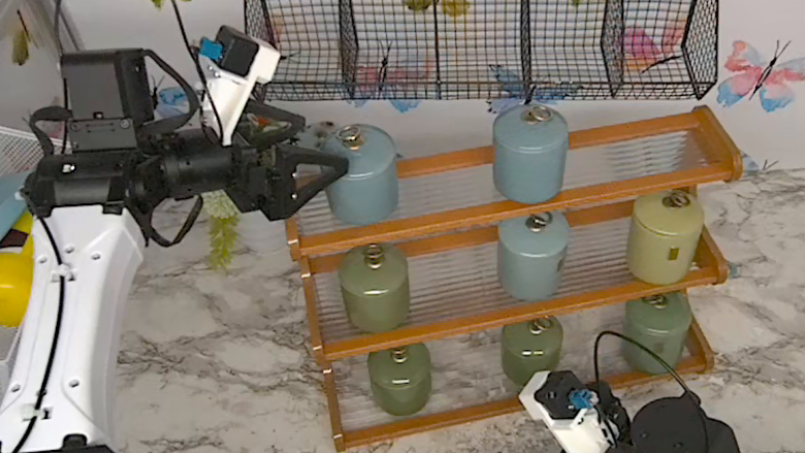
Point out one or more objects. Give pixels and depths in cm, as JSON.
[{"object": "yellow-green canister", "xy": [664, 236], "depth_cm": 87.1}]
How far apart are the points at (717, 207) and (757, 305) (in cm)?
18.9
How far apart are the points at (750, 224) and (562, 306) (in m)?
0.452
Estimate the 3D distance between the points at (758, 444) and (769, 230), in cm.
36.1
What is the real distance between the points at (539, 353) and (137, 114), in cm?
53.3
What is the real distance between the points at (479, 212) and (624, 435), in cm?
26.9
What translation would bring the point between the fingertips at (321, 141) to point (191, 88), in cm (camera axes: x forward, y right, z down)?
-9.9, -9.0, -3.0
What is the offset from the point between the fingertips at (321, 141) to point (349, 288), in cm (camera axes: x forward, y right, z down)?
9.3, 1.3, 14.4
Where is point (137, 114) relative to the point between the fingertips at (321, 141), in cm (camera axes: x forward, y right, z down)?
-12.0, -12.6, -0.4
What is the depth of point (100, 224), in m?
0.537
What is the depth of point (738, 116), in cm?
116.2
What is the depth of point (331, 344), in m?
0.858
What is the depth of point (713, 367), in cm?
101.2
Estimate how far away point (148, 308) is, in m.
1.092
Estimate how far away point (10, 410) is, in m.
0.463
